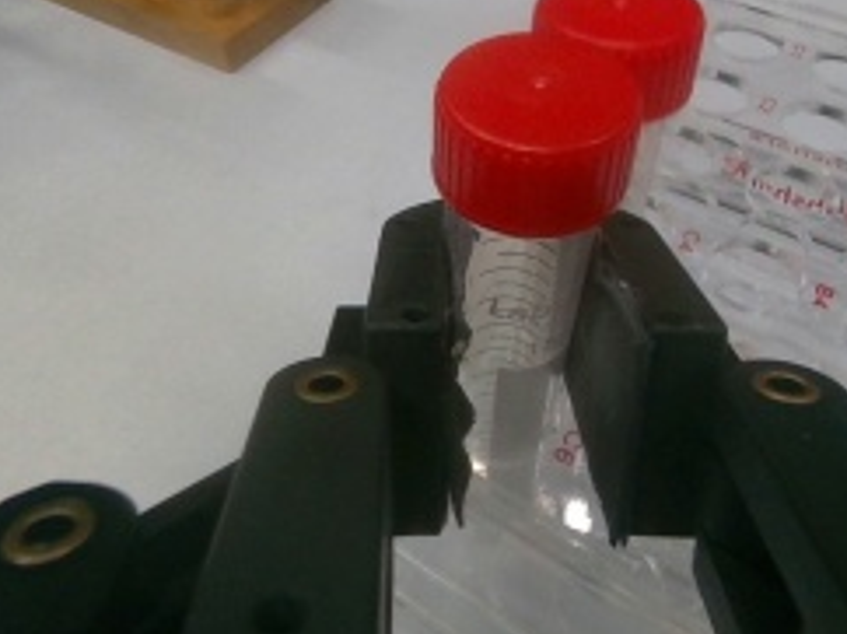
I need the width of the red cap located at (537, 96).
Approximately 1.6 cm.
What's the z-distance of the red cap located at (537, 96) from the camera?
Approximately 6.2 cm.
